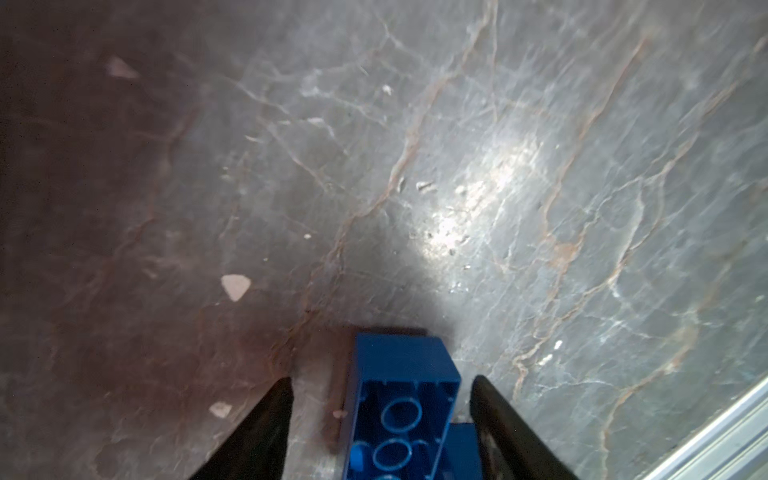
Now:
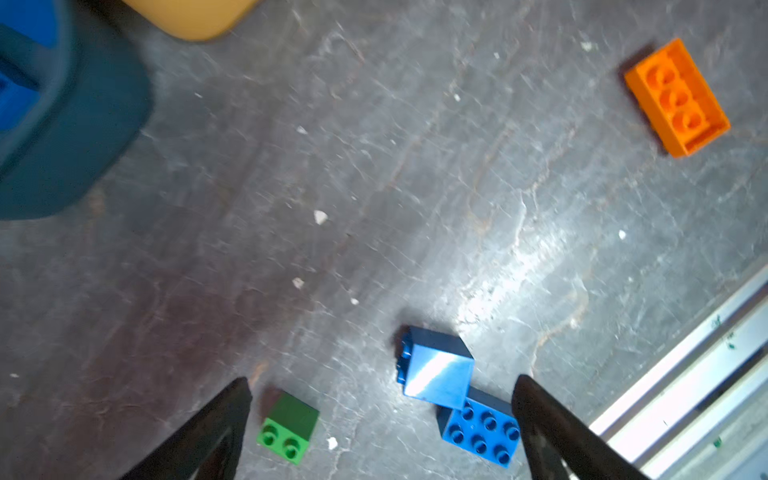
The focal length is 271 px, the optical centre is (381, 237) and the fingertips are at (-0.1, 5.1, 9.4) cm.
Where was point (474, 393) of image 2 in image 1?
out of view
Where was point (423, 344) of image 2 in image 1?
out of view
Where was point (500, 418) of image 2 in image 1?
out of view
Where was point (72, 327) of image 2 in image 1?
out of view
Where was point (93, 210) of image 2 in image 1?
out of view
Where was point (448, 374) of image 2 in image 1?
out of view
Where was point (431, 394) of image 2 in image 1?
out of view
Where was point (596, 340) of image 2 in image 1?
[693, 380]
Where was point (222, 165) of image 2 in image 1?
out of view
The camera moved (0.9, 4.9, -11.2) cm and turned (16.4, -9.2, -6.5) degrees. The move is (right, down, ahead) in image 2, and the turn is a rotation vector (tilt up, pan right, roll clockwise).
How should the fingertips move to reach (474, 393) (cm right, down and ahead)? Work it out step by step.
Same point in image 1: out of view, so can't triangulate
Depth by eye ≈ 19.0 cm
Right of the camera ≈ 6.6 cm
Down from the camera ≈ 10.2 cm
From the fingertips = (right, down, depth) − fingertips = (6.6, 10.2, 19.0) − (-0.1, 5.1, 9.4) = (6.7, 5.1, 9.6) cm
Would closing now pinch that exact spot? no
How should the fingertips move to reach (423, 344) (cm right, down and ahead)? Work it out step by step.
Same point in image 1: out of view, so can't triangulate
Depth by eye ≈ 17.0 cm
Right of the camera ≈ 2.6 cm
Down from the camera ≈ 6.3 cm
From the fingertips = (right, down, depth) − fingertips = (2.6, 6.3, 17.0) − (-0.1, 5.1, 9.4) = (2.7, 1.2, 7.6) cm
Would closing now pinch that exact spot? no
